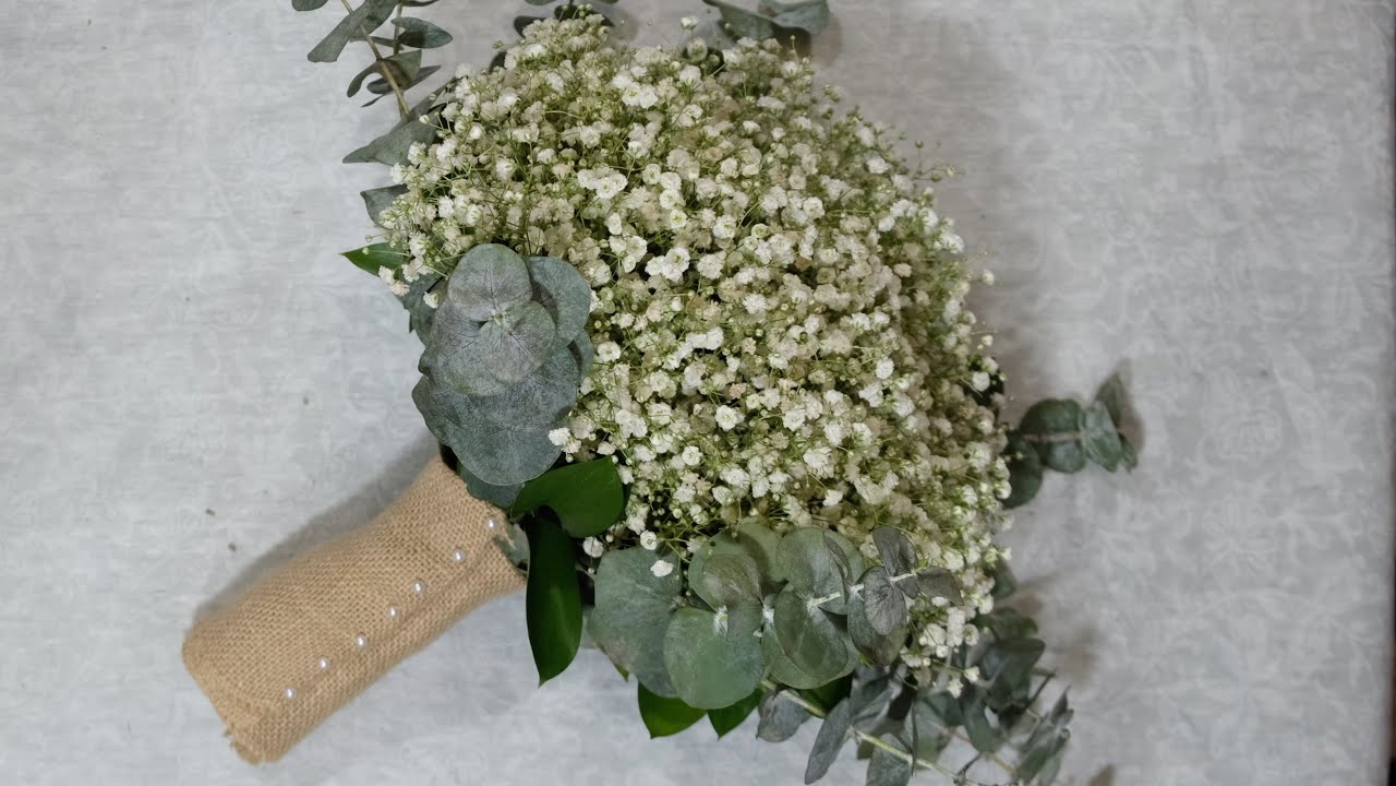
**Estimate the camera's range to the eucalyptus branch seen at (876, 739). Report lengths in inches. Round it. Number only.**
21

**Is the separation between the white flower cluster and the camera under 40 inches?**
yes

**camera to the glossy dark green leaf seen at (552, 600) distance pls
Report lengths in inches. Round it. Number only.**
19

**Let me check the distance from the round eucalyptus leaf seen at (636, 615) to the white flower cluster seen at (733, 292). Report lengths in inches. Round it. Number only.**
5

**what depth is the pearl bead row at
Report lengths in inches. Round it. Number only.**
20

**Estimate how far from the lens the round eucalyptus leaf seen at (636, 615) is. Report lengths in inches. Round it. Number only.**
19

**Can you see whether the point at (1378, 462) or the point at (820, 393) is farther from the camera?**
point at (1378, 462)

